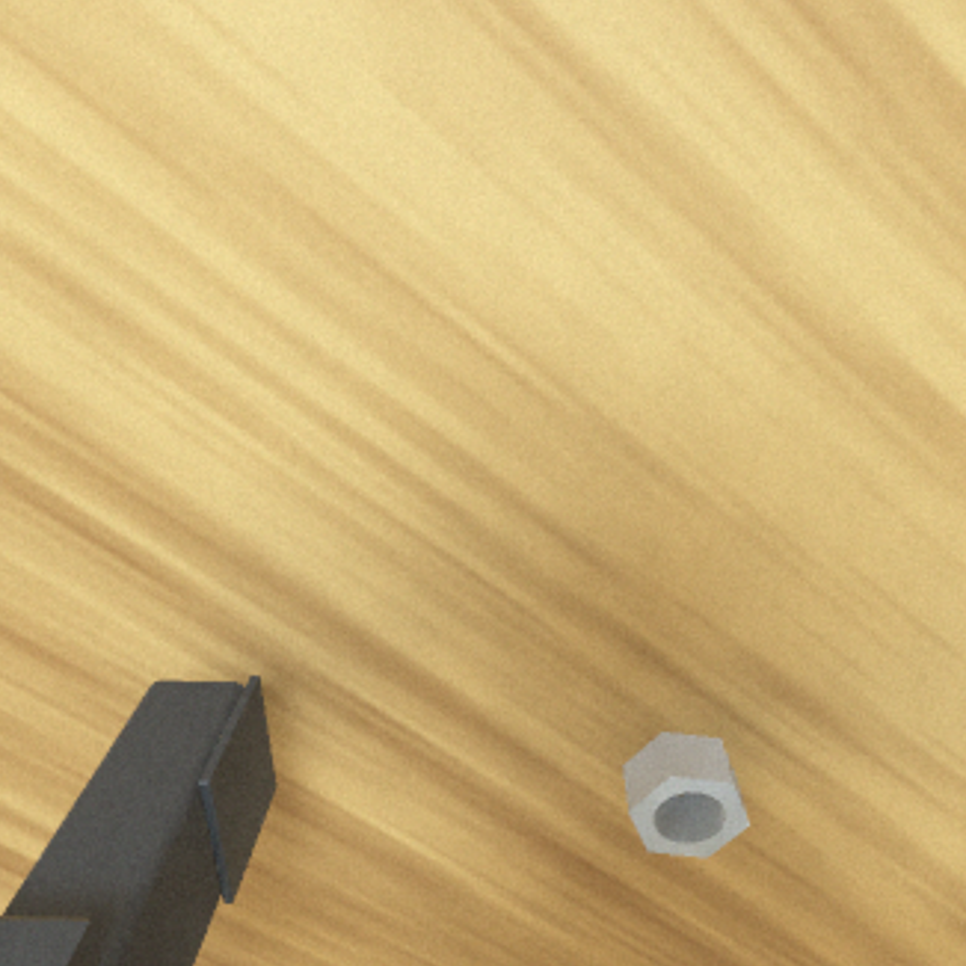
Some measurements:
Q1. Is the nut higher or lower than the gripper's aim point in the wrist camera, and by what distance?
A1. Down by 2.1 centimeters.

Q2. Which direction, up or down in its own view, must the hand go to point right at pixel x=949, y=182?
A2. Up.

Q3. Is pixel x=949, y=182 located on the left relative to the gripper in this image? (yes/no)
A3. No.

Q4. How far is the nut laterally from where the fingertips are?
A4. Right by 0.9 centimeters.

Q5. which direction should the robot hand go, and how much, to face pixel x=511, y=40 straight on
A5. Left by 1.8 centimeters; up by 9.0 centimeters.

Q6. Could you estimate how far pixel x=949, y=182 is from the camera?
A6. 8.7 centimeters.

